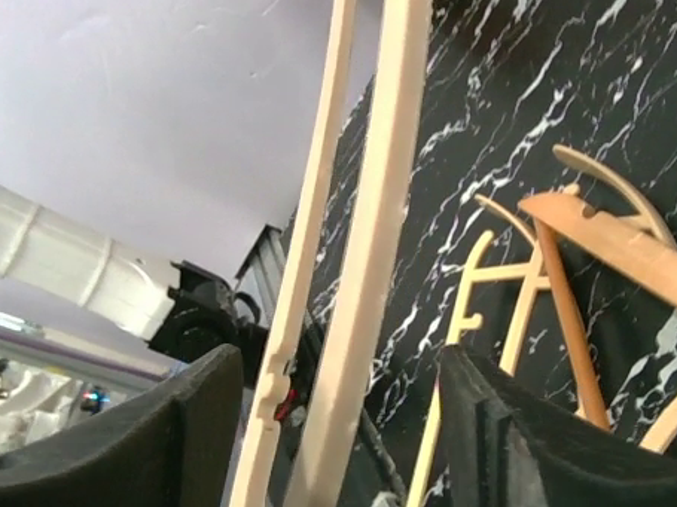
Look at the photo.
The picture puts pixel 484,14 at a depth of 0.571 m.
Pixel 302,418 is at a depth of 0.522 m.
Pixel 569,326 lies at roughly 0.275 m from the camera.
The estimated depth of pixel 557,428 from the camera is 0.084 m.
Pixel 518,437 is at a depth of 0.081 m.
For pixel 564,226 versus pixel 88,329, the deeper object is pixel 88,329.
